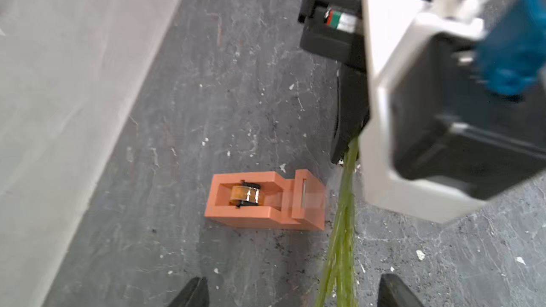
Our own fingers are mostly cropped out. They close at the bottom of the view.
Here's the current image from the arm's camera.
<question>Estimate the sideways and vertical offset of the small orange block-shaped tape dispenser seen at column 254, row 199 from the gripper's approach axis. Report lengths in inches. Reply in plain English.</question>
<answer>To line the gripper up with the small orange block-shaped tape dispenser seen at column 254, row 199 in its own frame, it should move 1.4 in left and 3.6 in down.</answer>
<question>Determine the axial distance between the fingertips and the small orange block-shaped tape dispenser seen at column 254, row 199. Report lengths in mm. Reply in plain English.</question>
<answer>Counting only the direction the gripper points, the small orange block-shaped tape dispenser seen at column 254, row 199 is ahead of the jaw tips by 162 mm.</answer>
